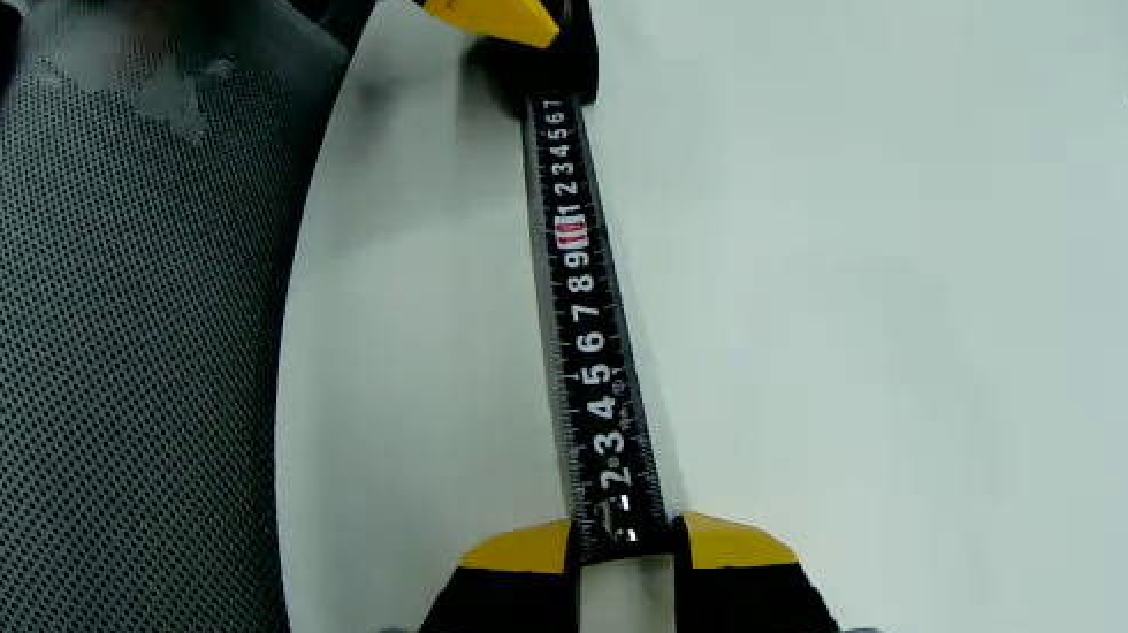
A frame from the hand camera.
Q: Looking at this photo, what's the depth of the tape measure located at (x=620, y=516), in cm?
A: Close to 11.1cm.
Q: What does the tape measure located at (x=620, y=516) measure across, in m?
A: About 0.023m.
